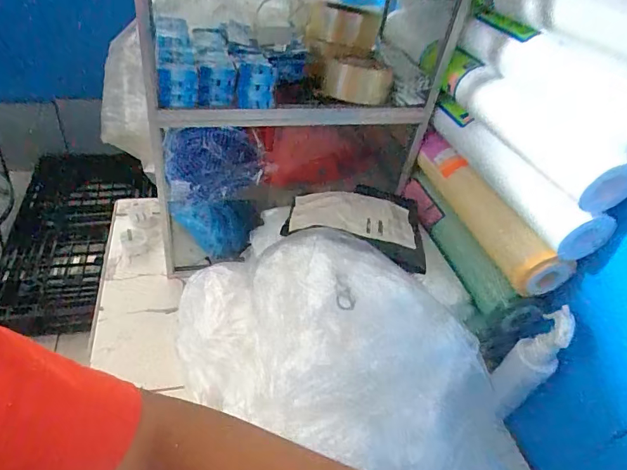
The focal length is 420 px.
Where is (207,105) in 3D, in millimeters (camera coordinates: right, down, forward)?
(-155, -188, 603)

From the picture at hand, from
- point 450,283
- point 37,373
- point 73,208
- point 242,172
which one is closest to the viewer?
point 37,373

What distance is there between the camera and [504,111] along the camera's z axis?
2.009 feet

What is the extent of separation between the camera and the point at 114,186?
217.0 centimetres

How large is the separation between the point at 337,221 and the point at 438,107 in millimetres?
266

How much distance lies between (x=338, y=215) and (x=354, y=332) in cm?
22.5

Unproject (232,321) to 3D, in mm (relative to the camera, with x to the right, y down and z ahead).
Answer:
(-108, 114, 550)

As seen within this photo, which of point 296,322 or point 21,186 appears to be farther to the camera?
point 21,186

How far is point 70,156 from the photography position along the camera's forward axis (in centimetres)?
221.4

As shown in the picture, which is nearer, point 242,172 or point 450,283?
point 450,283

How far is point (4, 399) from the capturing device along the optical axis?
20.7 centimetres

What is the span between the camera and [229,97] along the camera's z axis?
609mm

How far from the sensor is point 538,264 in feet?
1.69

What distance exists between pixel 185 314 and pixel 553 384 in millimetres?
478

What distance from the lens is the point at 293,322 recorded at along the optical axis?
46.3 cm

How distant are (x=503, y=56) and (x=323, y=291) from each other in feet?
1.24

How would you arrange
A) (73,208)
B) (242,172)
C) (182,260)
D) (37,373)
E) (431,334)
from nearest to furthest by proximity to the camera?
(37,373)
(431,334)
(242,172)
(182,260)
(73,208)

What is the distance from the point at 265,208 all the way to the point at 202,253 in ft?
0.62

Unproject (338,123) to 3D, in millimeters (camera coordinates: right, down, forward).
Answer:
(37, -176, 672)

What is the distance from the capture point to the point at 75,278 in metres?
1.70

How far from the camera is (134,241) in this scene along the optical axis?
78.5 cm

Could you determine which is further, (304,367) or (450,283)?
(450,283)

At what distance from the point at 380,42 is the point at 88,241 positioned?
5.256ft
